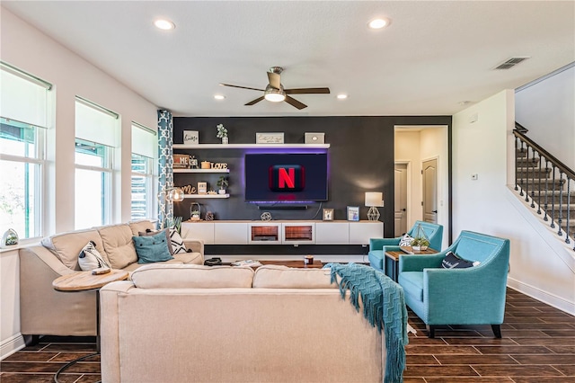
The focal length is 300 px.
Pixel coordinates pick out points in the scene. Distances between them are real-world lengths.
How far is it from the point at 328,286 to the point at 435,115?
5.34 metres

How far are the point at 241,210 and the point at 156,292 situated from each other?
423 cm

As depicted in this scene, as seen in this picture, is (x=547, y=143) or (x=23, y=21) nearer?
(x=23, y=21)

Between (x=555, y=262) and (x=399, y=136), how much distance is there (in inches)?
166

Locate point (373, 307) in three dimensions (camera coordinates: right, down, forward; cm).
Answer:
(53, 72, 184)

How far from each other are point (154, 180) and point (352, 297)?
477 centimetres

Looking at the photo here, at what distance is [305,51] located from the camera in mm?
3246

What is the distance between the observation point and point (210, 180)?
20.3 ft

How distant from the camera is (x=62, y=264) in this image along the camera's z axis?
274cm

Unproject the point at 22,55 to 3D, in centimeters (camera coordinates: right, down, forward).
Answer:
(-246, -127, 276)

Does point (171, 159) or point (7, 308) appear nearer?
point (7, 308)

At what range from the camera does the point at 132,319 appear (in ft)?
6.23

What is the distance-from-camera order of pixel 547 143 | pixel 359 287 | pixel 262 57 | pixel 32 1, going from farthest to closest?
1. pixel 547 143
2. pixel 262 57
3. pixel 32 1
4. pixel 359 287

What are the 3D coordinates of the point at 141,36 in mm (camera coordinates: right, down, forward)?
(-1448, -1537, 2936)

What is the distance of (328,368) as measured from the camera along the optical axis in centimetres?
189

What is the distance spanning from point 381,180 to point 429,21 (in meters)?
3.75

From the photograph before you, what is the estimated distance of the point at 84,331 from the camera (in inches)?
106

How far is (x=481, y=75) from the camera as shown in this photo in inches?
155

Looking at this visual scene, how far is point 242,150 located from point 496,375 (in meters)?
5.13

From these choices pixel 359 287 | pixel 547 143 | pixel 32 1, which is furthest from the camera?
pixel 547 143

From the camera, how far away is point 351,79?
4.09m

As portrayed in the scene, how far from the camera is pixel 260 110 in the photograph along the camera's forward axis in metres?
5.62

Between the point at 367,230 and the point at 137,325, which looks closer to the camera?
the point at 137,325
